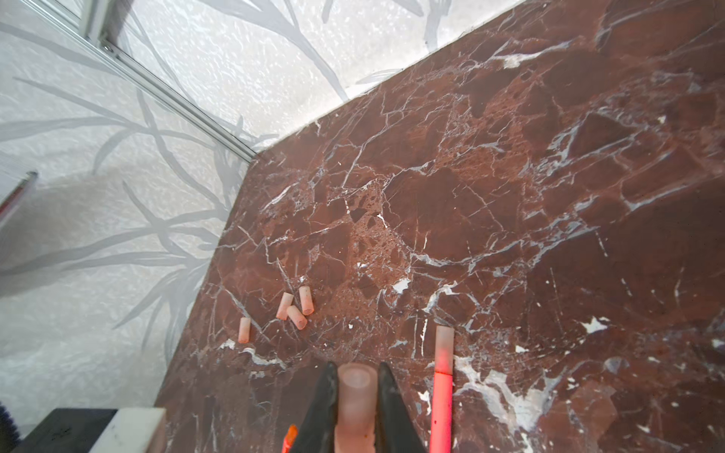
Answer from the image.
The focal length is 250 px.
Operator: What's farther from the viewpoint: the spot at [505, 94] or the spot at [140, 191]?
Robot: The spot at [140, 191].
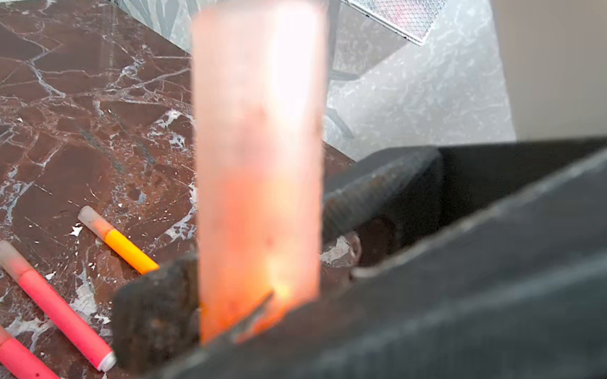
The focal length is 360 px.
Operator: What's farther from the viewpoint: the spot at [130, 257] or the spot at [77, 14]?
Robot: The spot at [77, 14].
